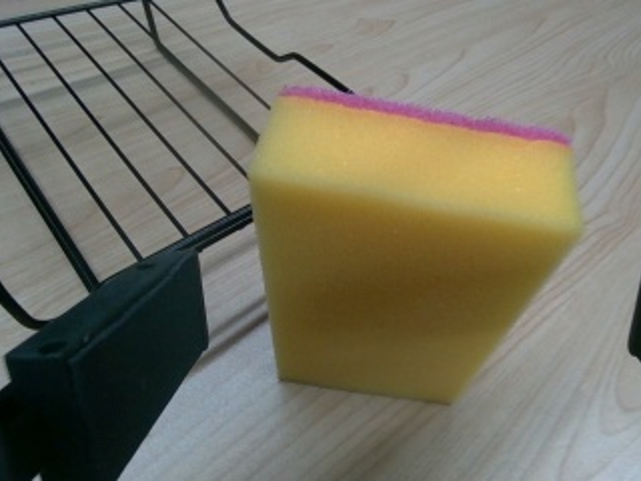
**Question:** Locate the sponge with one point. Don't guess: give 'missing' if it isn't shown.
**Answer:** (409, 241)

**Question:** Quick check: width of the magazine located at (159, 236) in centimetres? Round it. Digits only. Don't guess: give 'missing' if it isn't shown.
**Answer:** missing

